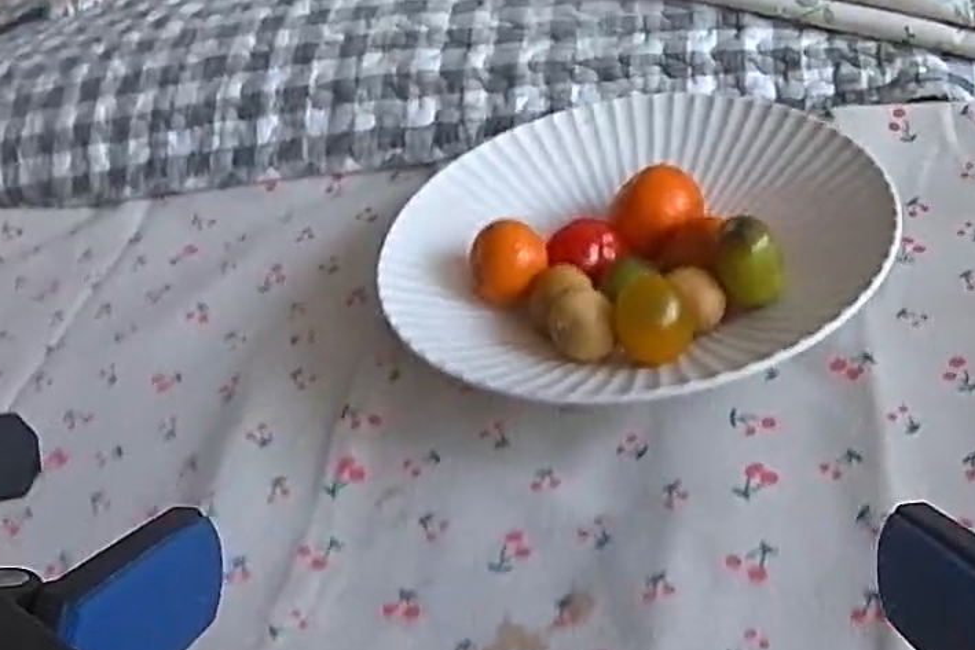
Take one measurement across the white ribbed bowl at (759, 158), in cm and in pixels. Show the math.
True size ≈ 21.4 cm
Opposite edges: (381, 303), (896, 195)
Apparent size = √((896 - 381)² + (303 - 195)²) = 526 px
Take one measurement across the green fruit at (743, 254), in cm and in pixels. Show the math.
True size ≈ 3.5 cm
Opposite edges: (726, 223), (770, 303)
Apparent size = √((770 - 726)² + (303 - 223)²) = 91 px
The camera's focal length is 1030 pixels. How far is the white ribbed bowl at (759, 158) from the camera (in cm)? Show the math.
Depth = focal length × true size / apparent size = 1030 × 21.4 / 526 = 41.9 cm
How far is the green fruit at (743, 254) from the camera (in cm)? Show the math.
Depth = focal length × true size / apparent size = 1030 × 3.5 / 91 = 39.6 cm
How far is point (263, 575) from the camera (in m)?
0.352
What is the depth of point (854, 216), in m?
0.408
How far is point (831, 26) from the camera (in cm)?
53.0
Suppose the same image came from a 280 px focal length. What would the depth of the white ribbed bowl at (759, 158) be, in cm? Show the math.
Depth = focal length × true size / apparent size = 280 × 21.4 / 526 = 11.4 cm
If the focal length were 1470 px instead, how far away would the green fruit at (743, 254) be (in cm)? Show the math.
Depth = focal length × true size / apparent size = 1470 × 3.5 / 91 = 56.5 cm
